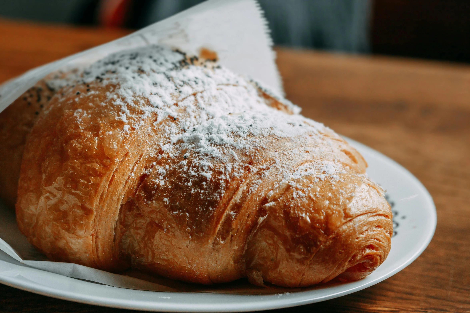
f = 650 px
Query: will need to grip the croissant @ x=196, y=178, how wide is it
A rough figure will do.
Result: 7cm or so.
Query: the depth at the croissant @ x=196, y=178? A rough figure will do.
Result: Looks like 20cm.
